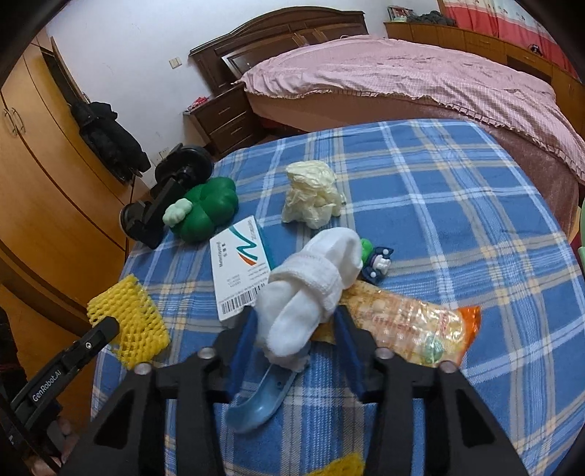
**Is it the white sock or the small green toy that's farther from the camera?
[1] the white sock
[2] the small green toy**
2

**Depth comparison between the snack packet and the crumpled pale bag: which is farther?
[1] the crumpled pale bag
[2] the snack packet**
1

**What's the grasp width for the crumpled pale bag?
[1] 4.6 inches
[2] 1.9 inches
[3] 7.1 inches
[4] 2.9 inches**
2

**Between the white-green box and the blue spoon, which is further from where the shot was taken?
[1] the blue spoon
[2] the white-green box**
2

